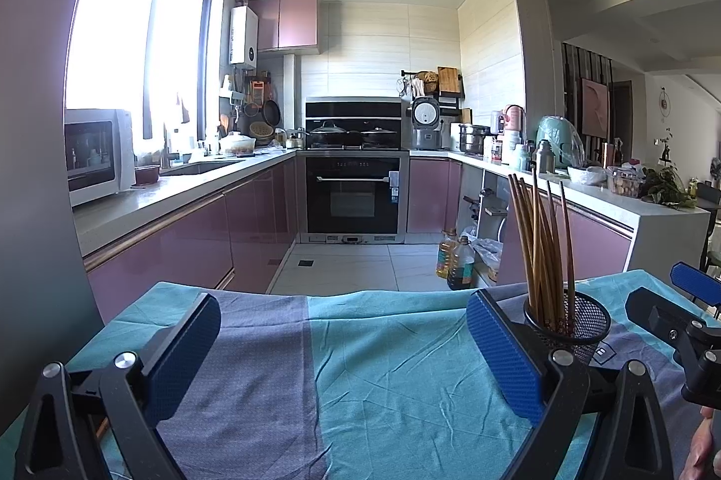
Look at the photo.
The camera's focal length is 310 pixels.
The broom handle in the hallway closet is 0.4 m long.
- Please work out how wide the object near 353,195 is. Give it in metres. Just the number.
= 0.88
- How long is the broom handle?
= 0.4 m
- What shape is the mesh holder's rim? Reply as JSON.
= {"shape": "round"}
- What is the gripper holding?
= Nothing visible
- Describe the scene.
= This is a kitchen with pink-purple cabinets and pale counters along the sides, and a built-in cooking unit at the back. In front is a table covered by a teal and greyish-purple cloth, with a mesh holder of wooden sticks on it. Black and blue gripper parts are visible in the foreground.
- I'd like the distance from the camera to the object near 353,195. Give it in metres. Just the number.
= 2.53
